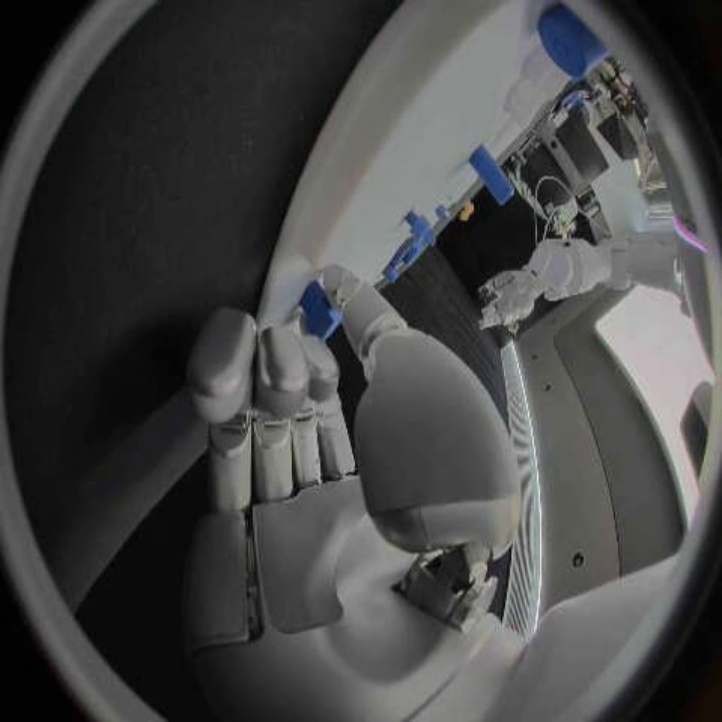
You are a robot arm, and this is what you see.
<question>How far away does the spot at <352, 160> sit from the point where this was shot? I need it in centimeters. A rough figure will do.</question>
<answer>approximately 5 cm</answer>
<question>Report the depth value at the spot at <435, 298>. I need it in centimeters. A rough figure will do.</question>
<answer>approximately 179 cm</answer>
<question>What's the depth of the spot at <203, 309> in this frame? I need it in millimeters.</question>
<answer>approximately 66 mm</answer>
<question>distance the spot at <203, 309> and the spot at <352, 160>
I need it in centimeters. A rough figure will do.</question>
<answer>approximately 7 cm</answer>
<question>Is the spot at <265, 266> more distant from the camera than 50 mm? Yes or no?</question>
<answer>yes</answer>
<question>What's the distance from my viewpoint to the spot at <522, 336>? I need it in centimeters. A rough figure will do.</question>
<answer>approximately 238 cm</answer>
